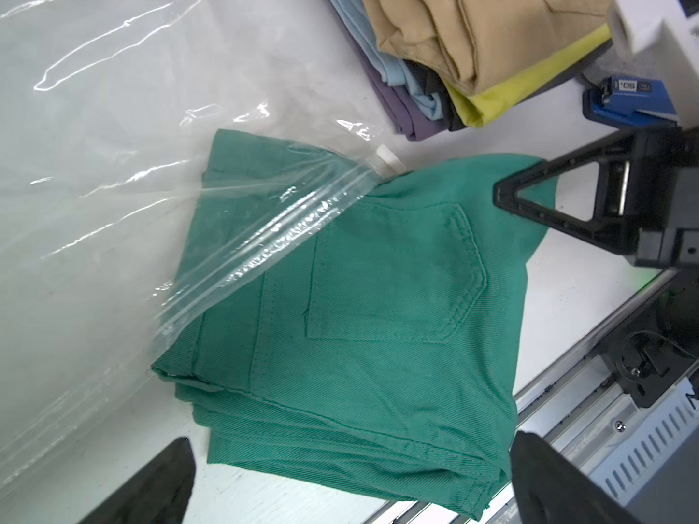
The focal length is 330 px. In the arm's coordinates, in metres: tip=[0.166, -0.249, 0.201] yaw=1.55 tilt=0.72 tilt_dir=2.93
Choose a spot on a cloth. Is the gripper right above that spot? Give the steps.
Cloth: at (477, 30)
Spot straight below the gripper: (323, 386)
Gap right in the picture ≈ 0.102 m
Gap up in the picture ≈ 0.238 m
Picture right, in the arm's axes = (cos(yaw), sin(yaw)) = (cos(1.55), sin(1.55)) = (0.021, 1.000)
Picture up, in the arm's axes = (-sin(yaw), cos(yaw)) = (-1.000, 0.021)
Move = gap right * picture right + gap up * picture up = 0.102 * (0.021, 1.000) + 0.238 * (-1.000, 0.021) = (-0.236, 0.107) m
New position = tip + move = (0.166, -0.249) + (-0.236, 0.107) = (-0.070, -0.142) m
Distance to move = sqrt((-0.236)^2 + 0.107^2) = 0.259 m
Lined up (within 0.02 m)? 0.259 >= 0.02, so no
